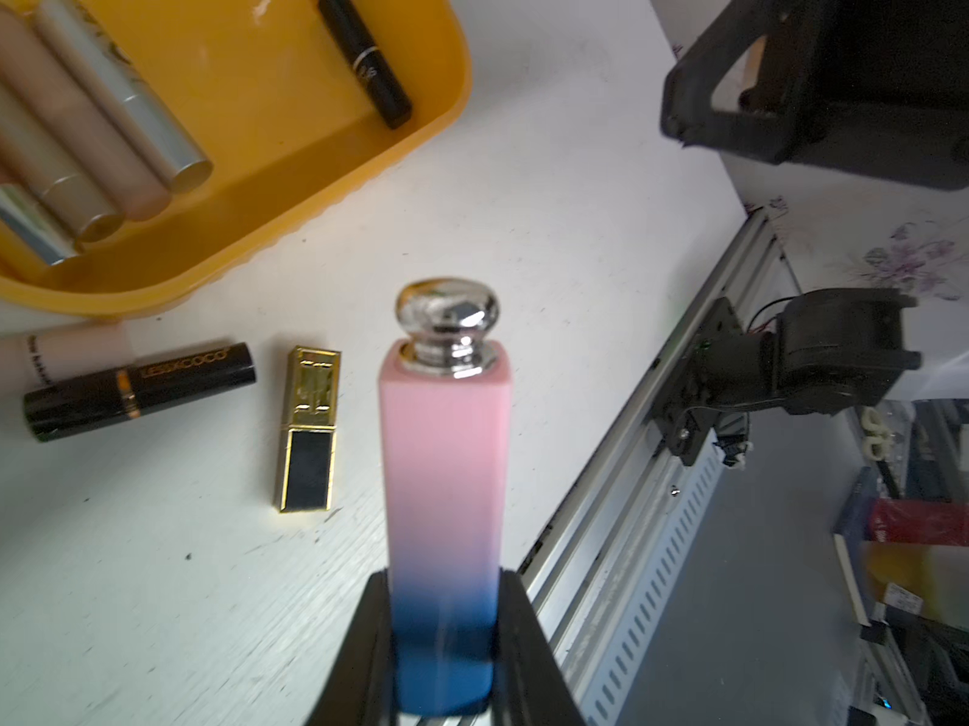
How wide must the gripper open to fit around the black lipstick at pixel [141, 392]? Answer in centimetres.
2.0 cm.

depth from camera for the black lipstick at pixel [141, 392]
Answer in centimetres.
16.9 cm.

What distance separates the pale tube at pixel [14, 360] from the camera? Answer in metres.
0.154 m.

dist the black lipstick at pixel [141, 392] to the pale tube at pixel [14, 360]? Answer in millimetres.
41 mm.

